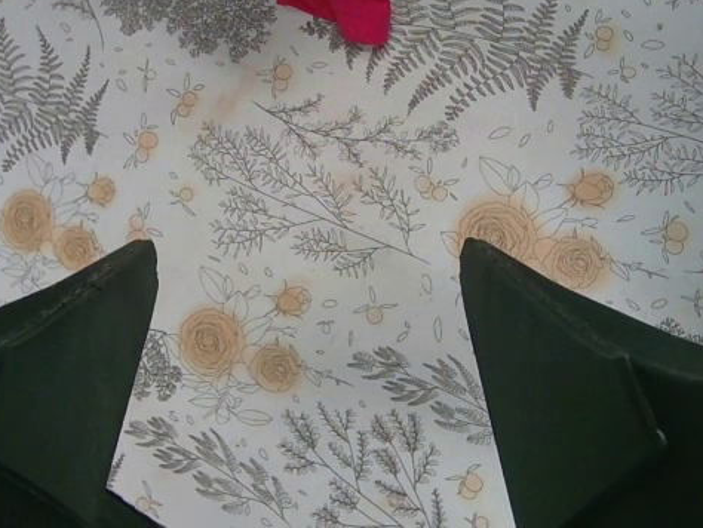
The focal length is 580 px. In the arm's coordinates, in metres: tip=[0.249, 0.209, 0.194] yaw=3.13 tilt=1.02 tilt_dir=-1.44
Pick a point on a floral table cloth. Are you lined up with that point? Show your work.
Floral table cloth: at (73, 91)
Going straight down, the gripper lands at: (387, 255)
Error right in the picture ~ -0.200 m
Error up in the picture ~ 0.106 m
Picture right, in the arm's axes = (cos(yaw), sin(yaw)) = (cos(3.13), sin(3.13)) = (-1.000, 0.012)
Picture up, in the arm's axes = (-sin(yaw), cos(yaw)) = (-0.012, -1.000)
Move = error right * picture right + error up * picture up = -0.200 * (-1.000, 0.012) + 0.106 * (-0.012, -1.000) = (0.199, -0.108) m
Goal = tip + move = (0.249, 0.209) + (0.199, -0.108) = (0.448, 0.101) m
Distance to move = sqrt(0.199**2 + (-0.108)**2) = 0.226 m
Lined up (within 0.02 m)? 0.226 >= 0.02, so no
